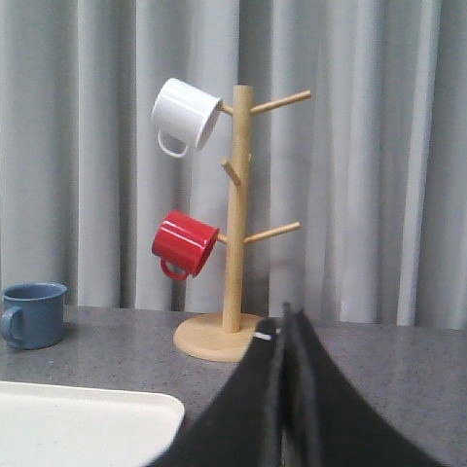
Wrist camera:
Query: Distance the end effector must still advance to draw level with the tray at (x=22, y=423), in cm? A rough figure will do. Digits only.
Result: 25
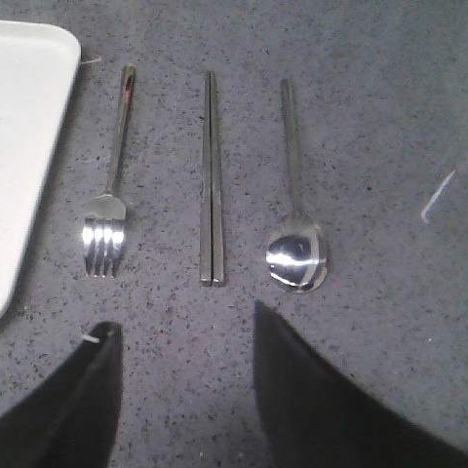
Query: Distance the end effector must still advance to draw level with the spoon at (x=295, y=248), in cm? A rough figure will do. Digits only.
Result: 17
